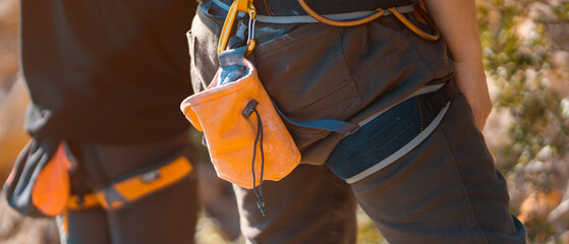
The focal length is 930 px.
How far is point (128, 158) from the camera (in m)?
1.573
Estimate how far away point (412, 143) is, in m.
1.135
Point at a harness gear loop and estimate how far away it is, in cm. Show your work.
Position in the image: (415, 27)
Opposite edges: (298, 0), (440, 35)
Apparent span = √((440 - 298)² + (35 - 0)²) = 146 px
Real span ≈ 18.0 cm
Distance from the camera = focal length · real span / apparent span = 930 · 18.0 / 146 = 114.7 cm
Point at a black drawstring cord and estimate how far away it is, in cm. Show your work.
Position in the image: (260, 141)
Opposite edges: (252, 100), (263, 216)
Apparent span = √((263 - 252)² + (216 - 100)²) = 117 px
Real span ≈ 14.3 cm
Distance from the camera = focal length · real span / apparent span = 930 · 14.3 / 117 = 113.7 cm
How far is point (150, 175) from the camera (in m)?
1.576
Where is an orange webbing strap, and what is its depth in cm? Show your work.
Position in the image: (144, 184)
Opposite edges: (99, 201), (190, 165)
Apparent span = √((190 - 99)² + (201 - 165)²) = 98 px
Real span ≈ 16.6 cm
Distance from the camera = focal length · real span / apparent span = 930 · 16.6 / 98 = 157.5 cm
